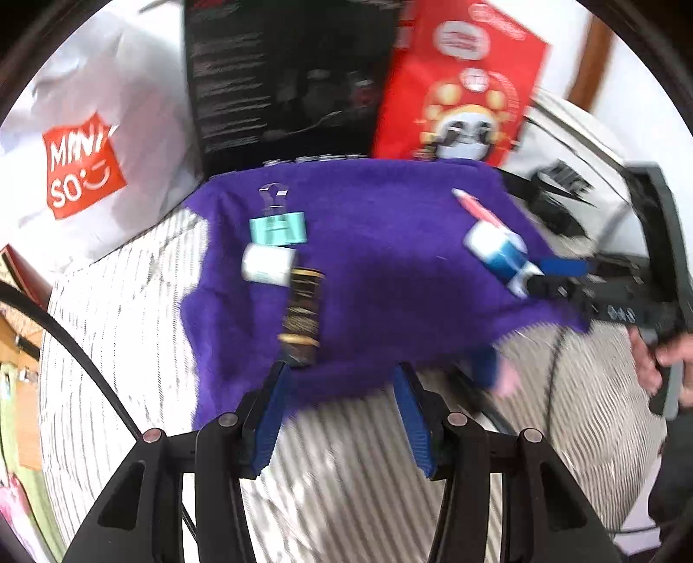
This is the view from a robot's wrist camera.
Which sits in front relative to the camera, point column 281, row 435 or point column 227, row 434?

point column 227, row 434

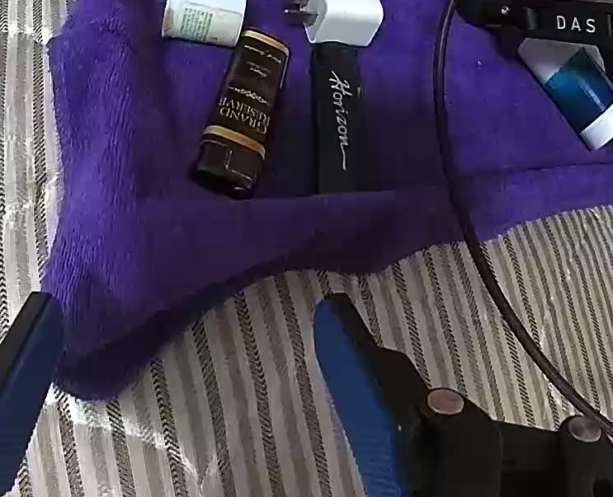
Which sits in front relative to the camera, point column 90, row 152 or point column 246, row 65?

point column 90, row 152

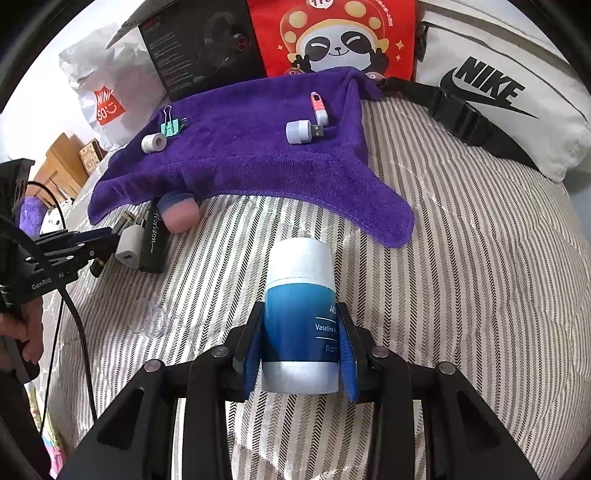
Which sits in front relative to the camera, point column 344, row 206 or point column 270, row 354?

point column 270, row 354

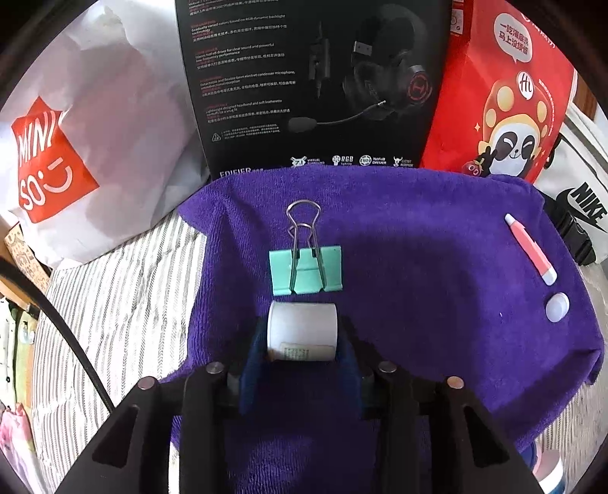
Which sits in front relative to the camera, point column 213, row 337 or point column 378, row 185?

point column 213, row 337

